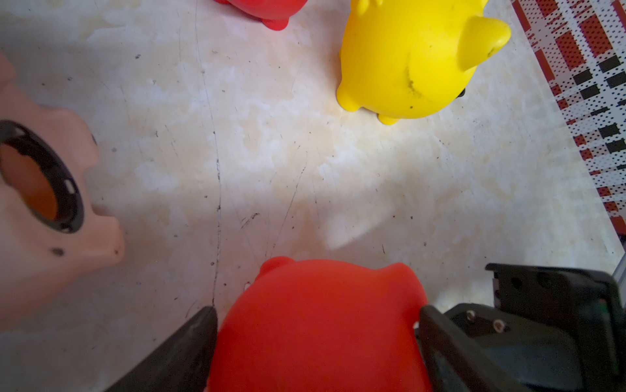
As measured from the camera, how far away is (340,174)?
20.3 centimetres

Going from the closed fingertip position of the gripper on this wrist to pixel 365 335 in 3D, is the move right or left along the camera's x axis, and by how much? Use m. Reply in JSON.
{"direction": "right", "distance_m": 0.018}

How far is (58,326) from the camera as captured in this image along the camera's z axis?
0.117 metres

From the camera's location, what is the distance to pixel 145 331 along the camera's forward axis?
13.0 centimetres

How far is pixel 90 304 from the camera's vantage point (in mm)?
123

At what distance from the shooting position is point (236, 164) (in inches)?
6.63

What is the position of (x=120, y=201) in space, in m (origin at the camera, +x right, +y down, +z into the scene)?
(-0.122, 0.004, 0.137)

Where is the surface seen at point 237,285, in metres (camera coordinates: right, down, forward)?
(-0.055, 0.060, 0.153)

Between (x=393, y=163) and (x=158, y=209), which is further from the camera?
(x=393, y=163)

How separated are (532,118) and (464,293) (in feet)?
1.076

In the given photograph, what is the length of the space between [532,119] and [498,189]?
18.0 centimetres

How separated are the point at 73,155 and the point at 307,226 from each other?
14.2 centimetres

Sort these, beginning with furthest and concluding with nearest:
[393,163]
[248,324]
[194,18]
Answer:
[393,163] > [194,18] > [248,324]

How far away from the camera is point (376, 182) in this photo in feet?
0.709

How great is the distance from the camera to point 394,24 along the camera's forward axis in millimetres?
150

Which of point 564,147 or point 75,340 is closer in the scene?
point 75,340

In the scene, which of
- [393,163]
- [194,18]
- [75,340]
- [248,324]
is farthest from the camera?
[393,163]

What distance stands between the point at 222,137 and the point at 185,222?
0.064 metres

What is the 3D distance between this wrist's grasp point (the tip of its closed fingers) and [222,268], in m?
0.086

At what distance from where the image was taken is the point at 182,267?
0.143 metres

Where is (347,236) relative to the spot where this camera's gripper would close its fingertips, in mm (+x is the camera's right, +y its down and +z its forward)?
(27, -16, 97)

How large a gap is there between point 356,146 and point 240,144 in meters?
0.108

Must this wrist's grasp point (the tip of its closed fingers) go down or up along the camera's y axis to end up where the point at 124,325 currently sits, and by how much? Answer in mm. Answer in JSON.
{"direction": "down", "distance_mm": 21}

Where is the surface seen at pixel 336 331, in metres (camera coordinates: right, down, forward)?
(0.007, 0.047, 0.080)

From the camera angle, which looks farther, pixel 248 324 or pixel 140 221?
pixel 140 221

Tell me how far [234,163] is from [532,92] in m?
0.516

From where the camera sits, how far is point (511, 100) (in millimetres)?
352
